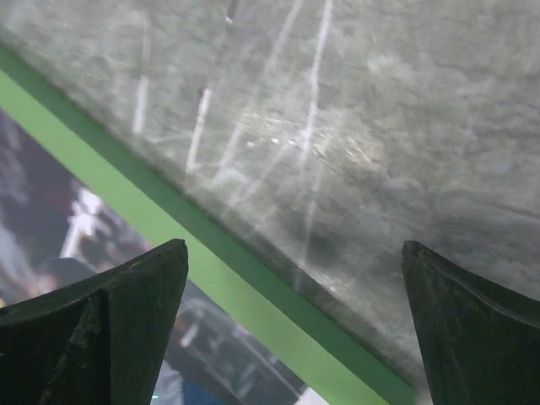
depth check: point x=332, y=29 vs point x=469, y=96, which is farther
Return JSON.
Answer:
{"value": "point x=332, y=29"}
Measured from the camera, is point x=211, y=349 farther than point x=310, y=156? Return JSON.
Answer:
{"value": true}
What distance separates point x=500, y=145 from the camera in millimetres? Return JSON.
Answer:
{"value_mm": 126}
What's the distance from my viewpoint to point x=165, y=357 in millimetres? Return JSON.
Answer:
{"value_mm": 211}
